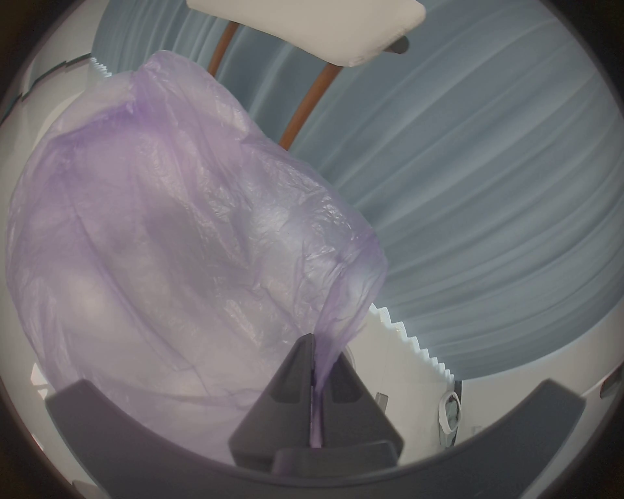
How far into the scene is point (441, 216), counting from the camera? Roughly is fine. 20 inches, roughly.
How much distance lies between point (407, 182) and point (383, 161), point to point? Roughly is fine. I get 4 inches.
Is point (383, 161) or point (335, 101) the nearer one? It's point (335, 101).
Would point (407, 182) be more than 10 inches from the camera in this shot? Yes.
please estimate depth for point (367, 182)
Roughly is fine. That's 20 inches.
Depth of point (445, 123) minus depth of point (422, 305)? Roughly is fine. My estimate is -17 inches.
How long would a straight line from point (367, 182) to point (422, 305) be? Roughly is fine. That's roughly 27 inches.
